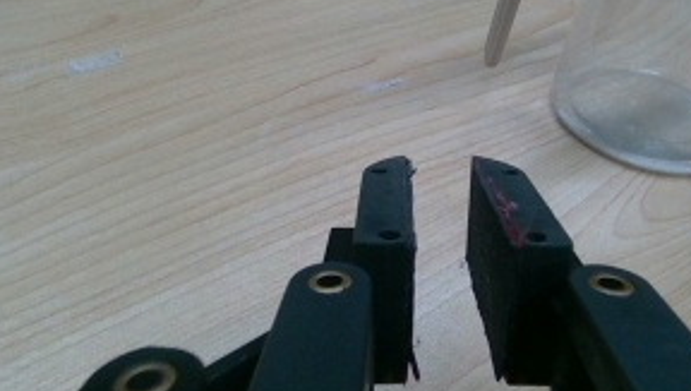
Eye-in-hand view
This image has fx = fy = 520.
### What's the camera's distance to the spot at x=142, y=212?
~17.3 cm.

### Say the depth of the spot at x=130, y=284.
~15.5 cm.

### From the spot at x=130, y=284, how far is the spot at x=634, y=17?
~17.6 cm.

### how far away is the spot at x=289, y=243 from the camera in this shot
~16.4 cm.

